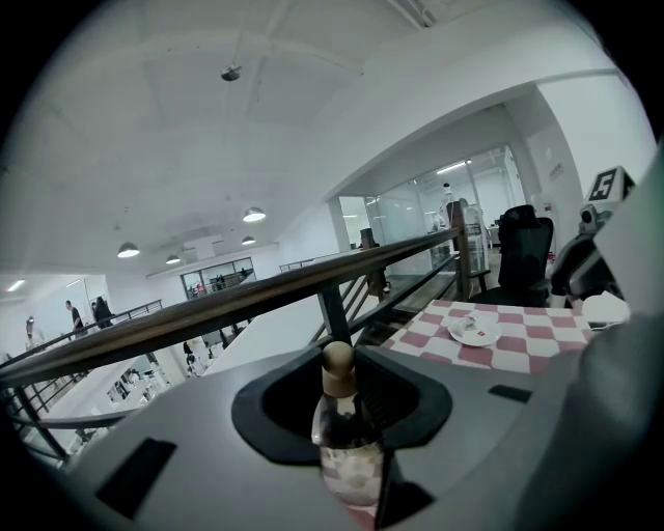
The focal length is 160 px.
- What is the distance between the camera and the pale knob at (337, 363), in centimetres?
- Close to 9.5 cm.
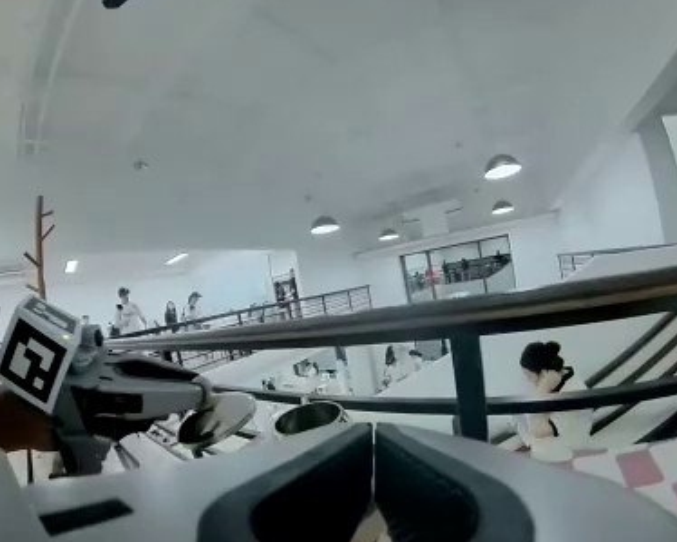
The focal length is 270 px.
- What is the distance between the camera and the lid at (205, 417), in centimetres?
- Close to 25.2 cm.
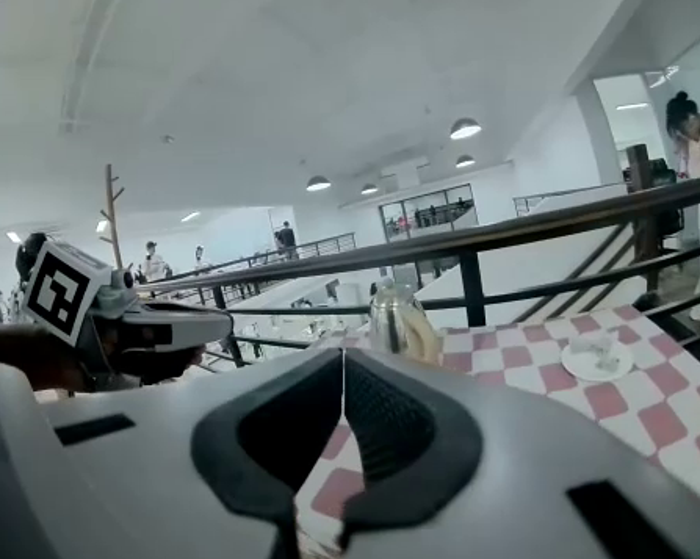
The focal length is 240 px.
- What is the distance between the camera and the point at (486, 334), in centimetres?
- Close to 61.6 cm.
